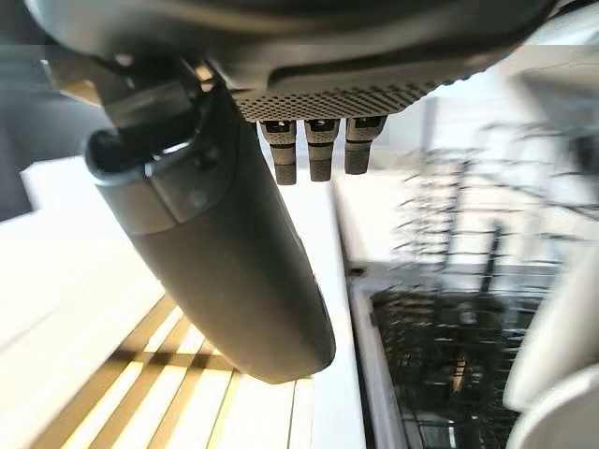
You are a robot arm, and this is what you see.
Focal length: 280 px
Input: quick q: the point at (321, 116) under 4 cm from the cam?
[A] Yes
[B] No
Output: B
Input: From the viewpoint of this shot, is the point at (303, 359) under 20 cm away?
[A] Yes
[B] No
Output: A
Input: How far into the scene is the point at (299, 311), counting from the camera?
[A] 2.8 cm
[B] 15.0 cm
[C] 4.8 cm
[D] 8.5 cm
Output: D
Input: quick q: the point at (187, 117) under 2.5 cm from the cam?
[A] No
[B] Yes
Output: A
